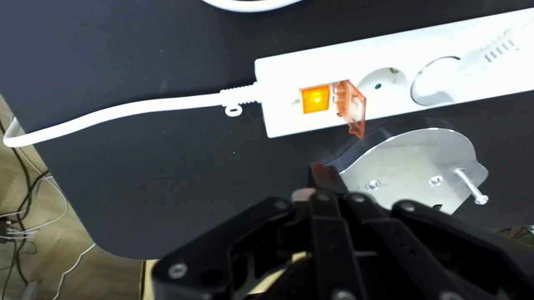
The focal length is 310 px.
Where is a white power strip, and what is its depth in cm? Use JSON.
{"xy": [381, 61], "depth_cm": 20.9}
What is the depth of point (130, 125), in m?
0.259
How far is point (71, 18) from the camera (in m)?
0.200
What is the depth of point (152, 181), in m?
0.306
